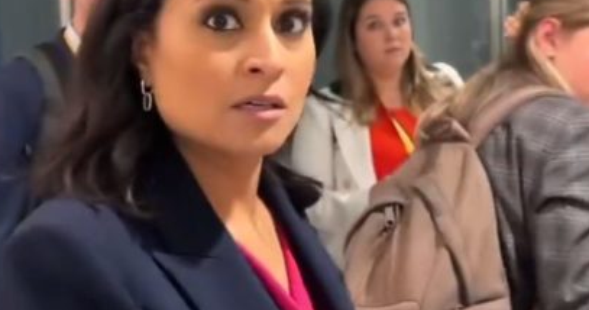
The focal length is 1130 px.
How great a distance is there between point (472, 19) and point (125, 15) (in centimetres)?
306

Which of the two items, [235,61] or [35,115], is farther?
[35,115]

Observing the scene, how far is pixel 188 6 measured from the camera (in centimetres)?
88

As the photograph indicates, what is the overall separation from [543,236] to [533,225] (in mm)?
30

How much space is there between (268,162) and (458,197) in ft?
2.23

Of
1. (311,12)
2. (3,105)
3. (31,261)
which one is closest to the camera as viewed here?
(31,261)

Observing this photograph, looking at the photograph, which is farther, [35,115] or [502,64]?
[502,64]

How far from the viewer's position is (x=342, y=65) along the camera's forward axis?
302 cm

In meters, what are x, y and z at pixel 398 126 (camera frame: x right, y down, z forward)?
(0.27, -0.07, 2.95)

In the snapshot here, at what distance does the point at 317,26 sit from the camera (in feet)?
4.01

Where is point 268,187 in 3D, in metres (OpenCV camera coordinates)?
(-0.02, 0.03, 1.04)

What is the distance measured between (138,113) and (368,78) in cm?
210

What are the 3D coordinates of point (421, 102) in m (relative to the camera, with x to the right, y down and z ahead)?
(0.34, -0.14, 3.00)

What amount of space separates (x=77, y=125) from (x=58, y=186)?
0.07 meters

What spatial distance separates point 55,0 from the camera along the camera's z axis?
2.81 metres

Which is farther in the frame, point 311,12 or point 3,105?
point 3,105

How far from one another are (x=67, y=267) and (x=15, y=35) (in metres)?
2.08

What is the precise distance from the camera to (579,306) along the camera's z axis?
1.69 meters

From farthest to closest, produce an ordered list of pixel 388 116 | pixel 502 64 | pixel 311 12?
1. pixel 388 116
2. pixel 502 64
3. pixel 311 12

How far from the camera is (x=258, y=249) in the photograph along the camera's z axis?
96 centimetres

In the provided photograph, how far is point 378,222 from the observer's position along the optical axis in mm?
1767

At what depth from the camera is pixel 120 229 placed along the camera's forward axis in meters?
0.84

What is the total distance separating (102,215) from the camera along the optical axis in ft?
2.74
